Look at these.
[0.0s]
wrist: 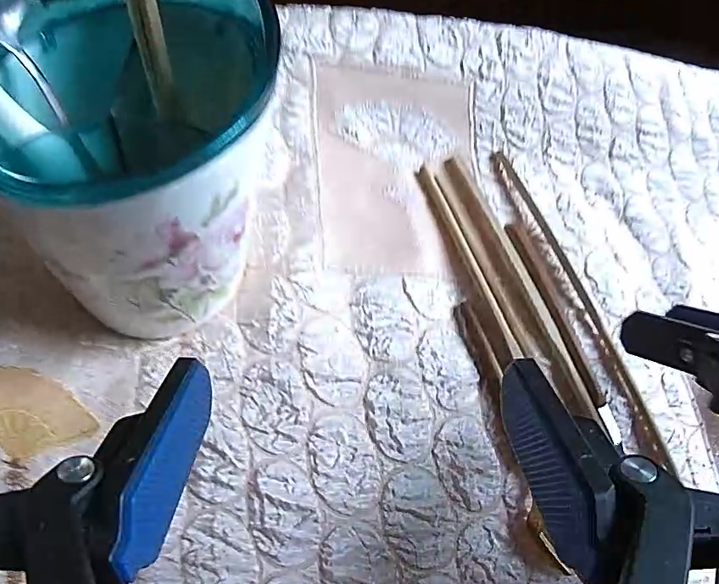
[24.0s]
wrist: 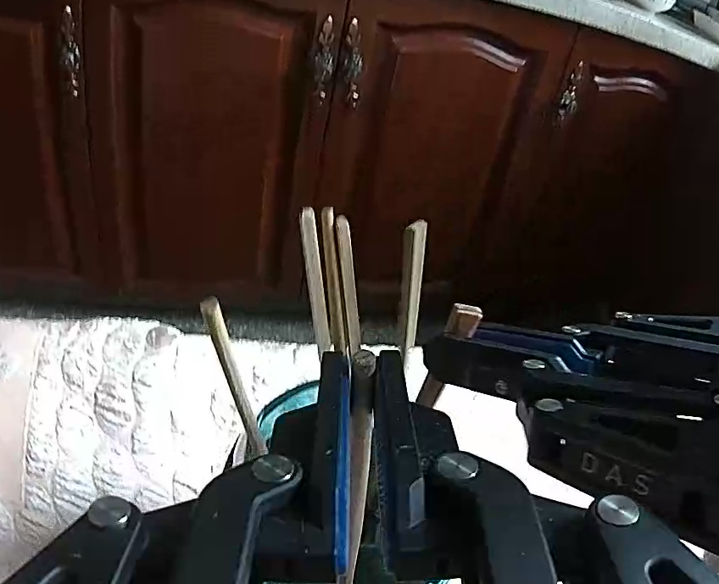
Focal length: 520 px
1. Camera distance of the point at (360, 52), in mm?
739
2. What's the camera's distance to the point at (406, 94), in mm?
801
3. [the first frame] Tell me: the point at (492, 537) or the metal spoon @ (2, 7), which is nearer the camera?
metal spoon @ (2, 7)
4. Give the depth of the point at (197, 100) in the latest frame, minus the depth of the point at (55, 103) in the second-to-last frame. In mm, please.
575
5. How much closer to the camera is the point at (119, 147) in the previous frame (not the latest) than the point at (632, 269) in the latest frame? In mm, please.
973
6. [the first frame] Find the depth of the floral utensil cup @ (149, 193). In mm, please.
135
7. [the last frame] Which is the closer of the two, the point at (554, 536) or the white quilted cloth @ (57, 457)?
point at (554, 536)
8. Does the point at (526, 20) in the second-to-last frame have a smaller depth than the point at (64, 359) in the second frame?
Nope.
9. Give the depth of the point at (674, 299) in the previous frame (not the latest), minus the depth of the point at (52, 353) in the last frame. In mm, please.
-50
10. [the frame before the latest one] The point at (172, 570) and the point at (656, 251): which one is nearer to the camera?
point at (172, 570)
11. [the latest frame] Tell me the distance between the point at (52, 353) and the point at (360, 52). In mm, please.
624
